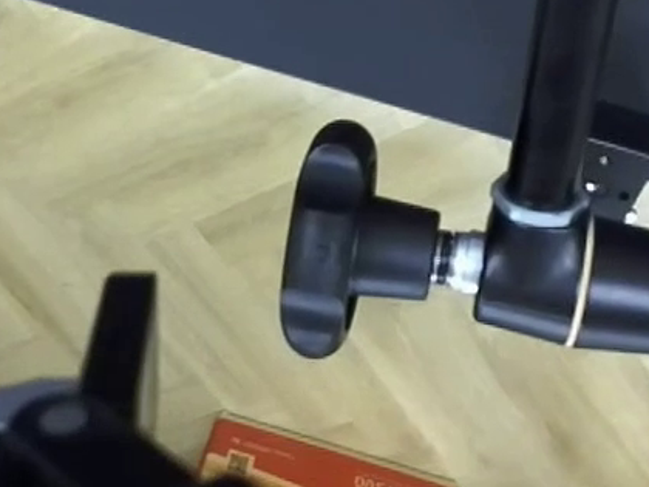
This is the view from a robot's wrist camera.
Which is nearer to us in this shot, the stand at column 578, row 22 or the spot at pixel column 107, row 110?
Pretty sure it's the stand at column 578, row 22.
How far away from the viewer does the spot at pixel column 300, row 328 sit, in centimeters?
The depth is 33.5cm.
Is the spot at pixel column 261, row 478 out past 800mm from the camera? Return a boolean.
true
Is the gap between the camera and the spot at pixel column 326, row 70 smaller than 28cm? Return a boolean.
false
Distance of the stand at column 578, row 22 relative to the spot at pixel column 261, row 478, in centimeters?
Somewhere around 164.1cm.
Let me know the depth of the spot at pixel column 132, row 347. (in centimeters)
I'd estimate 13.5cm.
